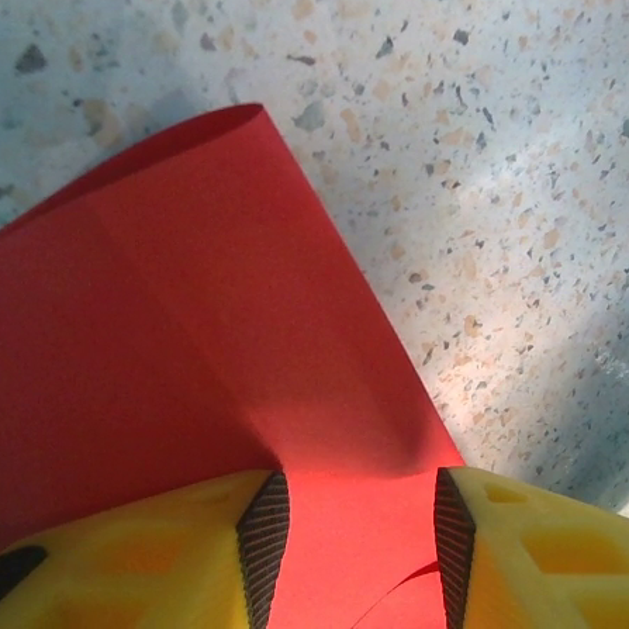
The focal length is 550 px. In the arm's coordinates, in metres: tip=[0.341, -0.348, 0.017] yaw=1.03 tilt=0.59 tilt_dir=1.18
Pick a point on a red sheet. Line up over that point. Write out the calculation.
Red sheet: at (173, 327)
Where the gripper would land: (341, 476)
Offset right in the image ~ -0.024 m
Offset up in the image ~ 0.037 m
Image right, in the arm's axes = (cos(yaw), sin(yaw)) = (cos(1.03), sin(1.03)) = (0.515, 0.857)
Image up, in the arm's axes = (-sin(yaw), cos(yaw)) = (-0.857, 0.515)
Move = offset right * image right + offset up * image up = -0.024 * (0.515, 0.857) + 0.037 * (-0.857, 0.515) = (-0.044, -0.002) m
Target = tip + move = (0.341, -0.348) + (-0.044, -0.002) = (0.297, -0.350) m
Length of the move = sqrt((-0.044)**2 + (-0.002)**2) = 0.044 m
Lined up already (within 0.02 m)? 0.044 >= 0.02, so no
